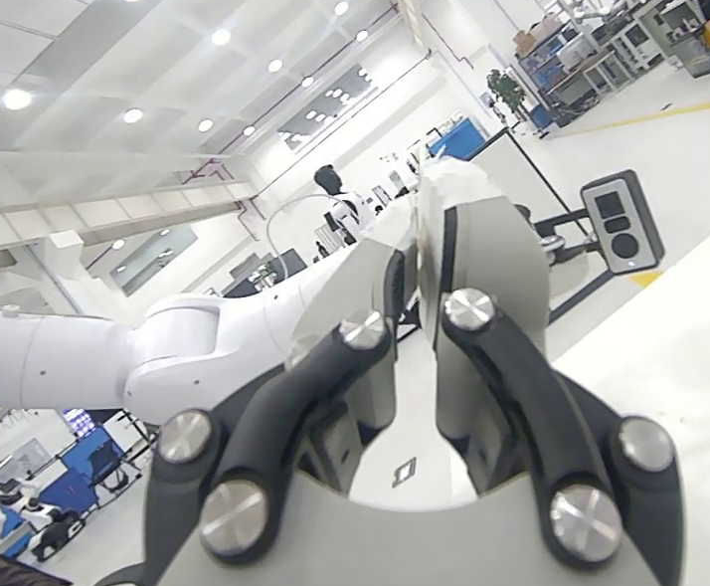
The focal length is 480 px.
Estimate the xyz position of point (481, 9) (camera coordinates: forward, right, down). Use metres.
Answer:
(5.325, 1.597, -3.531)

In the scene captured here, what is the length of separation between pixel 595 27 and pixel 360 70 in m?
3.203

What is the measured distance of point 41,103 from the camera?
4.790 meters

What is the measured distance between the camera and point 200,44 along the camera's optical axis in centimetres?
534.4

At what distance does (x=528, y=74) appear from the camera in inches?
218.50

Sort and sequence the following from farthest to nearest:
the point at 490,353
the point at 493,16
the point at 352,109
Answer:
1. the point at 352,109
2. the point at 493,16
3. the point at 490,353

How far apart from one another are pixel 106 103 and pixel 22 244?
1.826 metres

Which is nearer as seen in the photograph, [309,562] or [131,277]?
[309,562]

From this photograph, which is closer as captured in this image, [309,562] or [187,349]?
[309,562]

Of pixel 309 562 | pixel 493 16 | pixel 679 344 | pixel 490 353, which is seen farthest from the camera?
pixel 493 16

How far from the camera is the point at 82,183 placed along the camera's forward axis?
6083 millimetres

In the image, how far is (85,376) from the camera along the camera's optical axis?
51.0 cm

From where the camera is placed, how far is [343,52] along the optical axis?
6447 mm

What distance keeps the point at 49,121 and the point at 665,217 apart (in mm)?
5874

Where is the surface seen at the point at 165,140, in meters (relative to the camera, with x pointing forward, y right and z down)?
(6.375, -2.575, -2.069)

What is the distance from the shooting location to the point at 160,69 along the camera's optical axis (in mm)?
5366

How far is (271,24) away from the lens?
555.7cm

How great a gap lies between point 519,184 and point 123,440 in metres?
5.388

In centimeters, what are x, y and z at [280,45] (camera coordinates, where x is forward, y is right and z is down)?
(593.7, -99.7, -329.2)

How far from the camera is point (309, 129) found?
22.638 ft

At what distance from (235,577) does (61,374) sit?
1.685 feet

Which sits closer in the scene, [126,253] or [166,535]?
[166,535]

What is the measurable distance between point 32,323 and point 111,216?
666.0 centimetres
